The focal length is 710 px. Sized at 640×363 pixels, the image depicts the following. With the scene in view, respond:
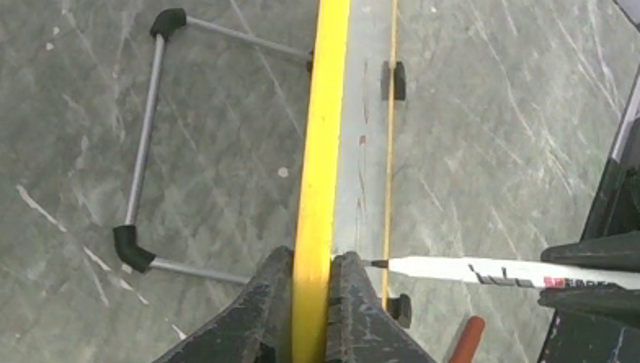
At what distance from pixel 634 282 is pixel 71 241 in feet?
0.815

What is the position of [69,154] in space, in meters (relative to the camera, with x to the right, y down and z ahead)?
(-0.123, -0.013, 0.350)

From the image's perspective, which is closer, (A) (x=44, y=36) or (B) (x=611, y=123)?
(A) (x=44, y=36)

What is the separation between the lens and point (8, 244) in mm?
320

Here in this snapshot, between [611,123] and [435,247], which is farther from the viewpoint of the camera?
[611,123]

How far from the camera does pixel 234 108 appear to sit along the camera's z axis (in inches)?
16.29

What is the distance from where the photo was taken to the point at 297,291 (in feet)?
0.385

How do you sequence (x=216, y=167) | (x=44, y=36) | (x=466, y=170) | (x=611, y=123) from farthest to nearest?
(x=611, y=123)
(x=466, y=170)
(x=216, y=167)
(x=44, y=36)

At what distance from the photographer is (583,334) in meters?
0.518

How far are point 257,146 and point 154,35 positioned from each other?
85 mm

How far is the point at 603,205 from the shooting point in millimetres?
599

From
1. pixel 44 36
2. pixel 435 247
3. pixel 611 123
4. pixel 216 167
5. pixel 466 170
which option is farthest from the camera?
pixel 611 123

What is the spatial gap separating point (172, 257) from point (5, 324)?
0.275 feet

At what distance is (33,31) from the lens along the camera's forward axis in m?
0.362

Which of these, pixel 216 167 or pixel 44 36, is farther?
pixel 216 167

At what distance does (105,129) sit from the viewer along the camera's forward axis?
0.365 metres

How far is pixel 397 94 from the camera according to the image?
0.491 metres

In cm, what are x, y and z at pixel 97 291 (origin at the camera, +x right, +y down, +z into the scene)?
(-10.4, 5.2, 33.4)

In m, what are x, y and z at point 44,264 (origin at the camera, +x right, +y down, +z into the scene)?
(-0.125, 0.038, 0.326)

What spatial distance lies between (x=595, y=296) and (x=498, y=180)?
0.922 ft

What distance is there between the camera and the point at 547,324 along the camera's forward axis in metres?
0.503

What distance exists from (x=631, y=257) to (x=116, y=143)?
0.250 m

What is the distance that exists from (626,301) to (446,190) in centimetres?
25.1
